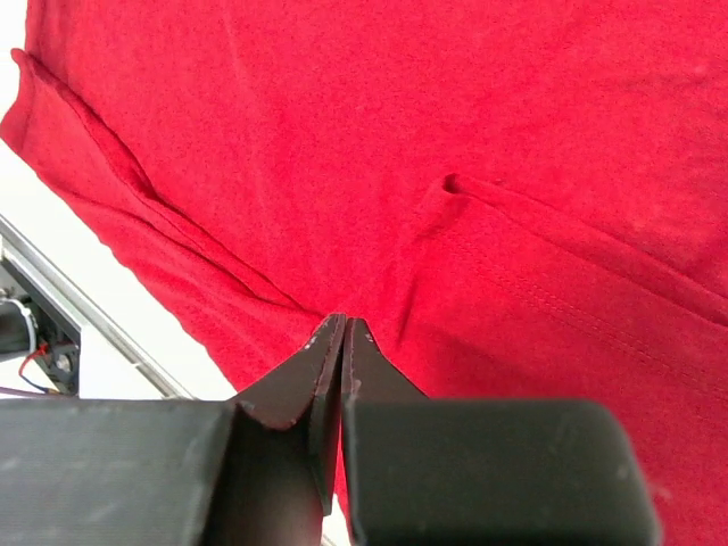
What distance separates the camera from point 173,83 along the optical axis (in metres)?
0.29

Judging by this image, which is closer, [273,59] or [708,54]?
[708,54]

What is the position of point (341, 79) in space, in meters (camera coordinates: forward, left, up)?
(0.209, 0.011, 0.094)

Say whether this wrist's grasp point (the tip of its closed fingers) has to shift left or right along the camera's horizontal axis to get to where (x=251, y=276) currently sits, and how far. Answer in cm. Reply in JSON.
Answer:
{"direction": "left", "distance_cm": 6.3}

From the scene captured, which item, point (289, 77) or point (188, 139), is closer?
point (289, 77)

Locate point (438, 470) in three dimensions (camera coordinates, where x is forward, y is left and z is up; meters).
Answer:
(0.032, -0.005, -0.014)

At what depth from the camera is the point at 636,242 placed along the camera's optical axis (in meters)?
0.16

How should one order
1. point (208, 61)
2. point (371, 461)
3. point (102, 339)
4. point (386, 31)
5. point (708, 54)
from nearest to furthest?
point (371, 461) → point (708, 54) → point (386, 31) → point (208, 61) → point (102, 339)

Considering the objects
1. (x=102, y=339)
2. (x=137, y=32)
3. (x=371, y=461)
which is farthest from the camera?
(x=102, y=339)

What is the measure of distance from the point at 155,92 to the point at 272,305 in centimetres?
17.1

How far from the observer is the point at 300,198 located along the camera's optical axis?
0.775ft

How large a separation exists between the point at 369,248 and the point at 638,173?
11.6cm

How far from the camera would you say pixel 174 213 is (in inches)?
12.07

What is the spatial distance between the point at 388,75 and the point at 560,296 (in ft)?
0.39

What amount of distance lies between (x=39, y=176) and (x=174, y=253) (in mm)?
212

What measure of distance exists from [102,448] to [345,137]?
0.20m

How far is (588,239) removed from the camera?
165 mm

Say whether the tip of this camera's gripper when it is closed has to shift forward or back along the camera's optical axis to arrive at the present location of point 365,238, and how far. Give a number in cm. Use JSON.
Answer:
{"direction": "forward", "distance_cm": 7.0}

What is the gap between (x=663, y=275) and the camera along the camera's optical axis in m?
0.15

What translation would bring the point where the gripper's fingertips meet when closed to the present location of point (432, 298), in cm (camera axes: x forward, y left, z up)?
(5.6, -3.8, 0.8)

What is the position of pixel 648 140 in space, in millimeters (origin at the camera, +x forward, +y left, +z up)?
(149, -96, 47)

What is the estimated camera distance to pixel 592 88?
0.16m

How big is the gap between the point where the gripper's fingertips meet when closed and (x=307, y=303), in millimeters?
106

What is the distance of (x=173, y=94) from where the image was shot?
0.949 feet

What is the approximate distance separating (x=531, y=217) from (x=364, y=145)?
0.274 ft

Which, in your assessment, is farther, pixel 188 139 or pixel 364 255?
pixel 188 139

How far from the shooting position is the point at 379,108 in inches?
7.90
